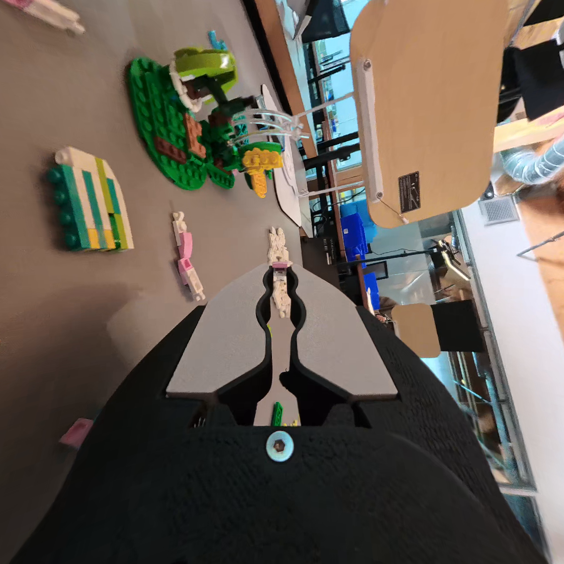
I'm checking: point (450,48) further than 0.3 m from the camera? Yes.
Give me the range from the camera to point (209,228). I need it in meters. Around 0.191 m.
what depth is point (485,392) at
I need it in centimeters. Around 318.2 cm.
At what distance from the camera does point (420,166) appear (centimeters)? Around 43.5 cm.
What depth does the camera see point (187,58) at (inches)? Around 5.5 in.
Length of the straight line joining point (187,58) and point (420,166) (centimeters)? Around 43.4 cm.
